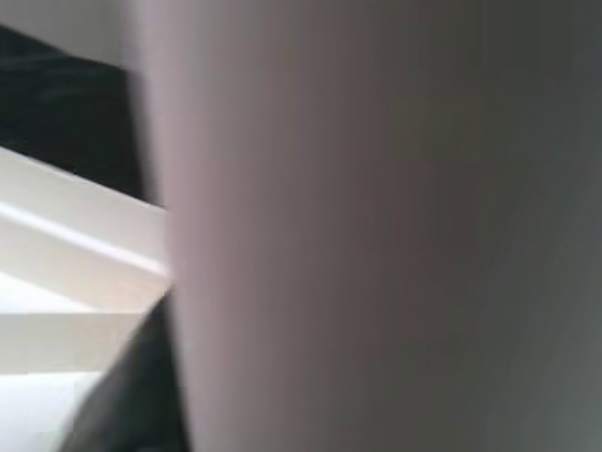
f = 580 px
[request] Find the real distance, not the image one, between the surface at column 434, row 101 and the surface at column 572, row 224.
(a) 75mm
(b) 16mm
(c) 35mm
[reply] b
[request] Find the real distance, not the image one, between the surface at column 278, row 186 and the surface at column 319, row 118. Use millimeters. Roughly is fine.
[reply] 7mm
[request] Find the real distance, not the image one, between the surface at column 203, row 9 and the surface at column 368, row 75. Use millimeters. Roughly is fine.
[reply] 14mm
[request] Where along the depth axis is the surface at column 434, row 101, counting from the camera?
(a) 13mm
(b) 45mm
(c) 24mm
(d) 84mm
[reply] b
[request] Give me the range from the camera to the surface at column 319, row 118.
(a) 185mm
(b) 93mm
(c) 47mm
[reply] c
